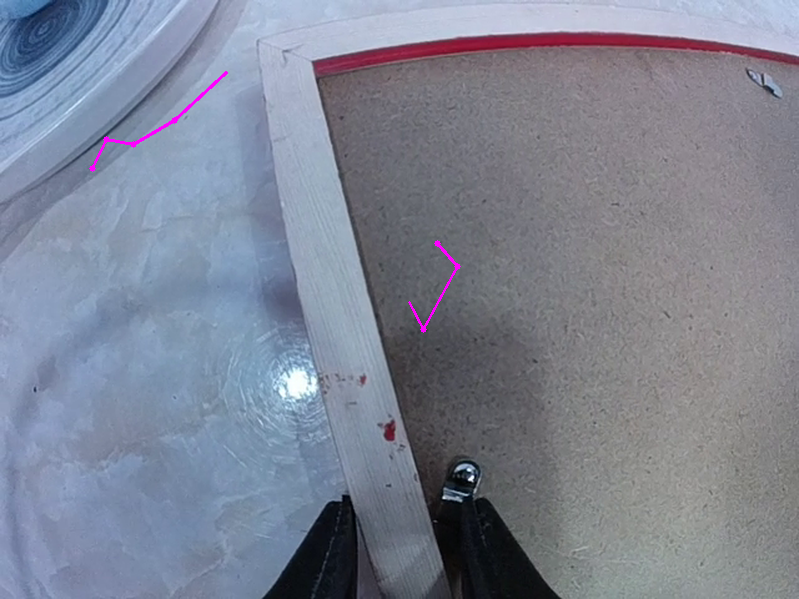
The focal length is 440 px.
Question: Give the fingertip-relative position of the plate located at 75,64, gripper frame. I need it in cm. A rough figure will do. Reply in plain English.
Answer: The arm brings its fingertips to the plate located at 75,64 by translating the gripper 12 cm to the left, 12 cm up and 8 cm forward.

